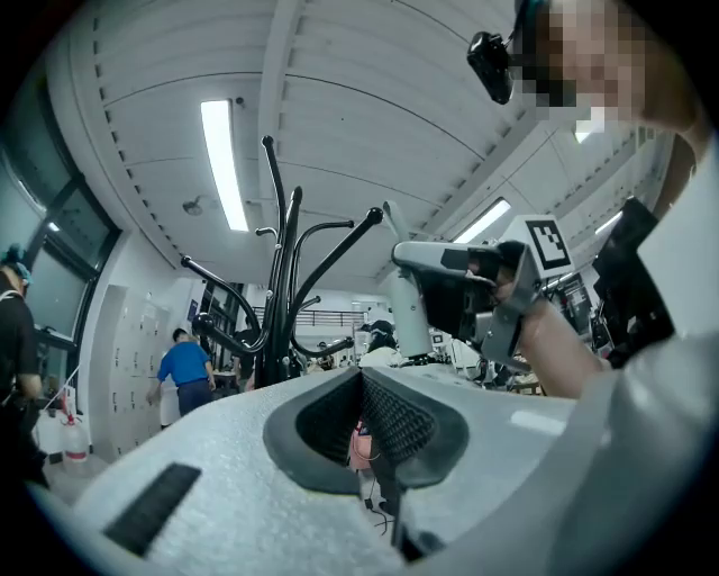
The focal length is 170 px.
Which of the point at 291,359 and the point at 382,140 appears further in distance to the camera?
the point at 382,140

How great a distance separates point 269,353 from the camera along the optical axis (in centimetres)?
22.0

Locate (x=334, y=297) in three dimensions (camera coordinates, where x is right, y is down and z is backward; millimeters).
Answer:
(-704, 345, -4697)

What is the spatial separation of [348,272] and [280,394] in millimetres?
3119

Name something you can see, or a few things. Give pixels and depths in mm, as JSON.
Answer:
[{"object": "rack", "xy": [280, 281], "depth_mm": 269}]

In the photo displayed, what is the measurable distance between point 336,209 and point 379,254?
3.716 feet

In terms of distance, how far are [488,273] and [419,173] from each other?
70.78 inches

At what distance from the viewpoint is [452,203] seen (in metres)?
1.712

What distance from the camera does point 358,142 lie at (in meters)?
1.176

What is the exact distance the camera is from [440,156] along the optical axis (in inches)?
50.74

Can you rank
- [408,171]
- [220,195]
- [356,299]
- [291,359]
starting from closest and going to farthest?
[291,359]
[220,195]
[408,171]
[356,299]

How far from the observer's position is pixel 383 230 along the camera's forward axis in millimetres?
2206

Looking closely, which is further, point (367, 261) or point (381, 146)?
point (367, 261)

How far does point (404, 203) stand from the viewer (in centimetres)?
180.5

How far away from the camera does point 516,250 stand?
118 millimetres

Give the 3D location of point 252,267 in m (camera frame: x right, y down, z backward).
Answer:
(-1.879, -0.317, -2.682)

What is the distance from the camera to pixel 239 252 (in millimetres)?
2292

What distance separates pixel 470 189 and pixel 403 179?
2.380ft
